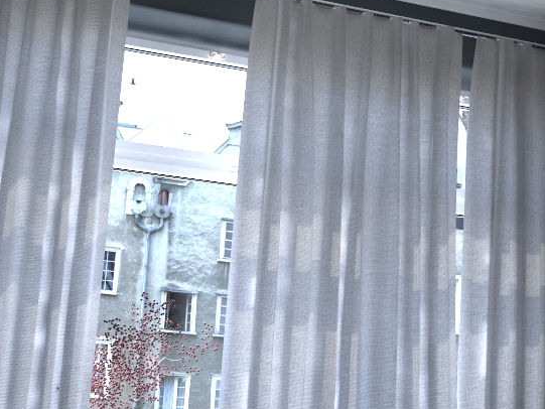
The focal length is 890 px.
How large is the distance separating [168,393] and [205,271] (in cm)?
48

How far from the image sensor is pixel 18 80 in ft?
9.59

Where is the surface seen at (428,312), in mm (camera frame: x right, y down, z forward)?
(561, 389, 3192)

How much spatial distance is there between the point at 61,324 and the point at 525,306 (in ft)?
5.54

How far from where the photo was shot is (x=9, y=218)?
284cm

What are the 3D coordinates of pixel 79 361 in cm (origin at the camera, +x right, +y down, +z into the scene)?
(-62, 50, 282)

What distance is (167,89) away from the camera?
11.6 ft

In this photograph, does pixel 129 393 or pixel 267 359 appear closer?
pixel 267 359

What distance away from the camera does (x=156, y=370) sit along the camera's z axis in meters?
3.30

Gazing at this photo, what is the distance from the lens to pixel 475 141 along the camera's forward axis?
344cm

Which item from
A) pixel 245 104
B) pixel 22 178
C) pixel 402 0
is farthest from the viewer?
pixel 402 0

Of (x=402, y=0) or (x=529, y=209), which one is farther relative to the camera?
(x=402, y=0)

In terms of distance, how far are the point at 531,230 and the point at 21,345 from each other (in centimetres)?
190

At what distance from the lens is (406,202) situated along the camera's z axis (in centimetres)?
327

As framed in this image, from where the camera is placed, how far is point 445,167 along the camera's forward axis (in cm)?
333

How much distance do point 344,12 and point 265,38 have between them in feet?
1.02

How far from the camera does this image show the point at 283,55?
321cm

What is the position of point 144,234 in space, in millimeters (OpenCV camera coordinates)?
(-485, 113, 3386)

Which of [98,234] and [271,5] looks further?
[271,5]

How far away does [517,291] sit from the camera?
3.36 metres

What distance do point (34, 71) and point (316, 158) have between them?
102 cm

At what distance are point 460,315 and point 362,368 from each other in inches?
17.8

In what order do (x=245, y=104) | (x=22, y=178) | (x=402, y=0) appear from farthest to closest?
1. (x=402, y=0)
2. (x=245, y=104)
3. (x=22, y=178)
